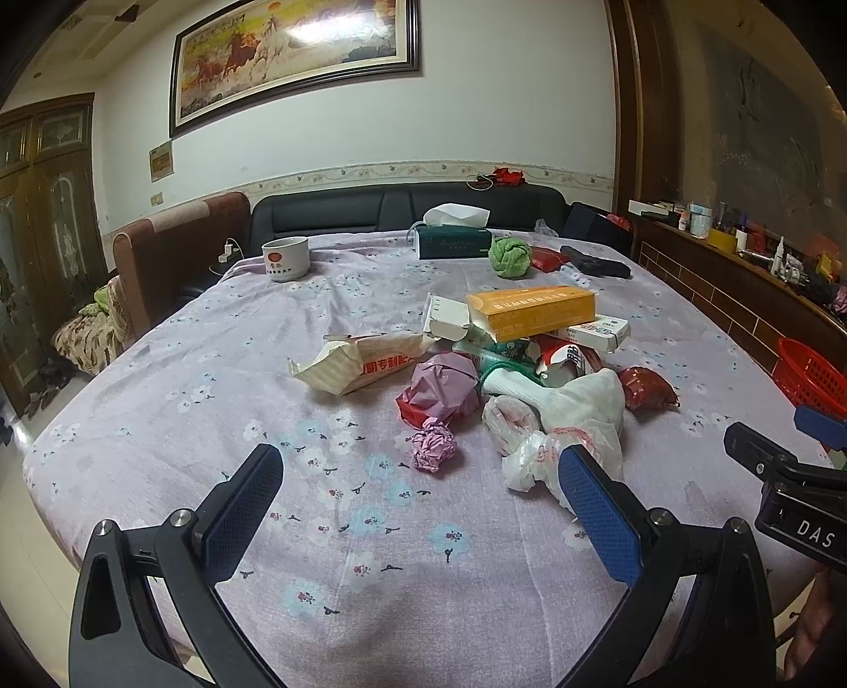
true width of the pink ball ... 30 mm
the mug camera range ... 495 mm
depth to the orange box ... 240 mm
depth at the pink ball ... 187 mm
